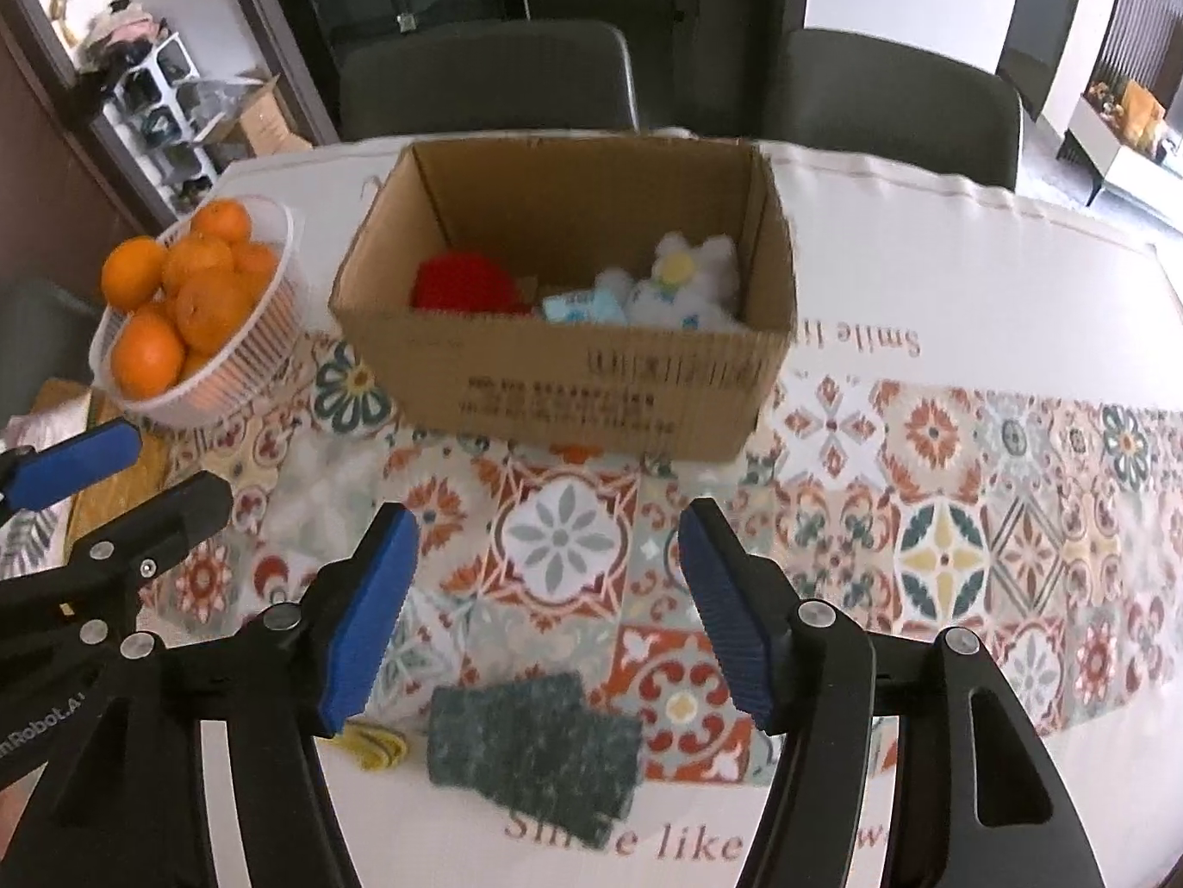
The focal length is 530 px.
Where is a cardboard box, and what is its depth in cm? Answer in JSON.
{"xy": [559, 209], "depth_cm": 36.2}
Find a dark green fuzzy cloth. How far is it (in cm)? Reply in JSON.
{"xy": [554, 761], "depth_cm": 23.6}
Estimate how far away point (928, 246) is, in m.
0.417
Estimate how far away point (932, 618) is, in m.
0.260
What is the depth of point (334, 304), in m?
0.260
